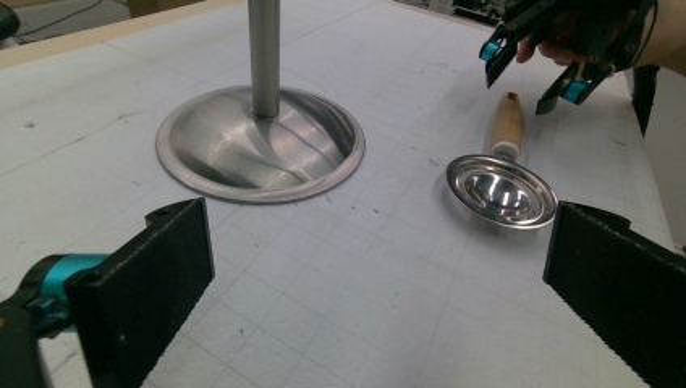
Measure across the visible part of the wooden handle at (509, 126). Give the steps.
Actual size ≈ 2.2 cm
Endpoints: (494, 124), (523, 128)
Size in pixels = √((523 − 494)² + (128 − 124)²) = 29 px
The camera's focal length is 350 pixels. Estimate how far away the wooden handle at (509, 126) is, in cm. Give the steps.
Distance = focal length × actual size ÷ size in pixels = 350 × 2.2 ÷ 29 = 26.6 cm
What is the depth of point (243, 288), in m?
0.168
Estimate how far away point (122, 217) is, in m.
0.189
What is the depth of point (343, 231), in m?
0.203
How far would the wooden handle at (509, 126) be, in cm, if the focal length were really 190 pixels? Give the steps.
Distance = focal length × actual size ÷ size in pixels = 190 × 2.2 ÷ 29 = 14.4 cm
